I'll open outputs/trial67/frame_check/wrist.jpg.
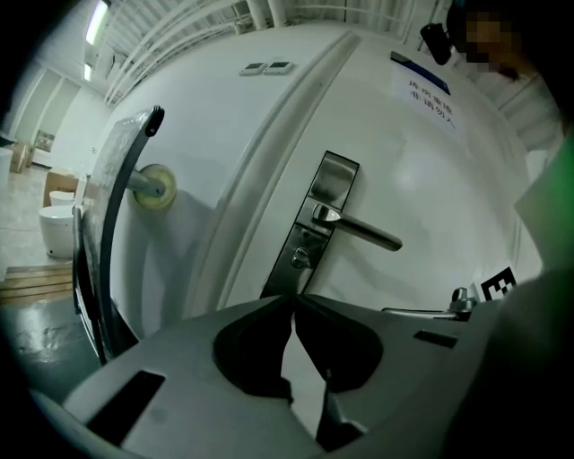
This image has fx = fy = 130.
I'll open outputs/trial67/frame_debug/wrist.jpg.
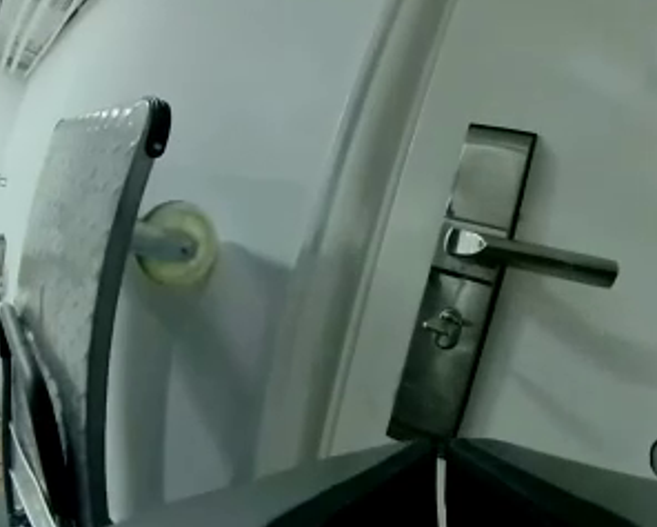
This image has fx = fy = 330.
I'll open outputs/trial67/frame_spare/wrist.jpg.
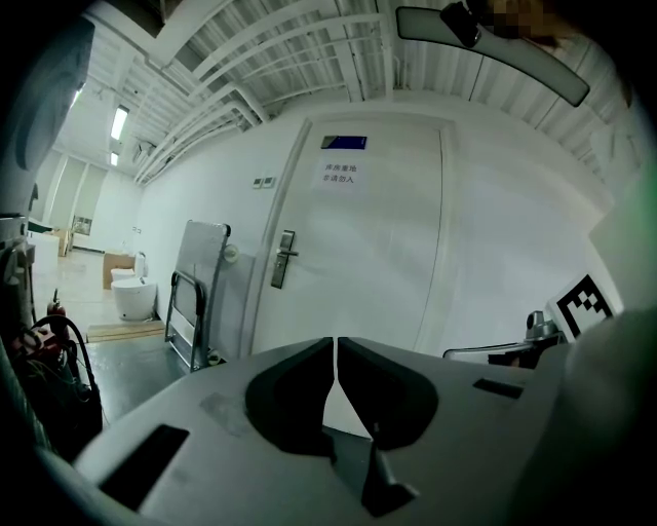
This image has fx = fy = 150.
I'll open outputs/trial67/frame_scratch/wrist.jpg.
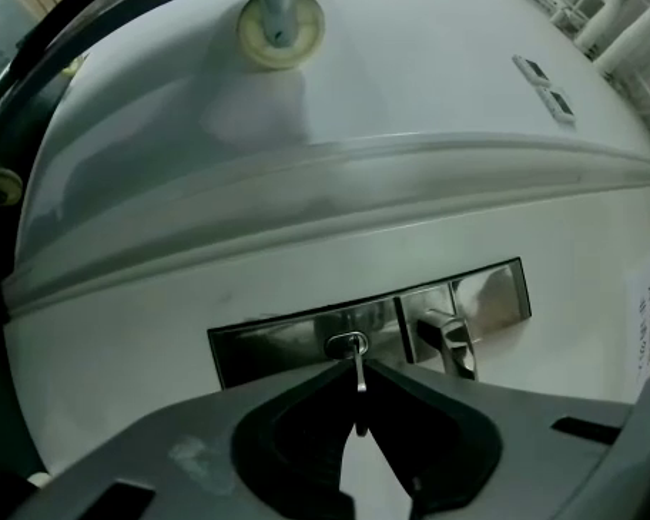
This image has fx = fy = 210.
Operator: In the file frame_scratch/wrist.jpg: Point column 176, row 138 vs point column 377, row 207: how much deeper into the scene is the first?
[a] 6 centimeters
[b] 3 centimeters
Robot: a
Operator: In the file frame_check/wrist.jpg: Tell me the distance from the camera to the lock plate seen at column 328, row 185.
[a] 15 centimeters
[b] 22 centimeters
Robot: b
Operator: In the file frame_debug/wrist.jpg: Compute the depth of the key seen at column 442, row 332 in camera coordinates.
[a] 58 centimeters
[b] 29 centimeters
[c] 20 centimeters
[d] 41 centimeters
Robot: b
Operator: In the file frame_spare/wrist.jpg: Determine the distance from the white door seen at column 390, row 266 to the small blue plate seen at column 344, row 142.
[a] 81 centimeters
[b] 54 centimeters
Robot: a
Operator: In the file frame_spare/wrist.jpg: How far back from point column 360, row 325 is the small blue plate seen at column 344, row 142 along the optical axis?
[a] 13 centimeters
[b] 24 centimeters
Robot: a
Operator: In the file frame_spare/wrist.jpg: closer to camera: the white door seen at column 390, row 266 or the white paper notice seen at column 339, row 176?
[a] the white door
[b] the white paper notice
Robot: a
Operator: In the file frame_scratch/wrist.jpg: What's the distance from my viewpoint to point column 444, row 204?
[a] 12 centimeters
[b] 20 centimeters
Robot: b
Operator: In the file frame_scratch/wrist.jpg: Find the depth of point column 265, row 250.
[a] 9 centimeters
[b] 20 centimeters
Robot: b
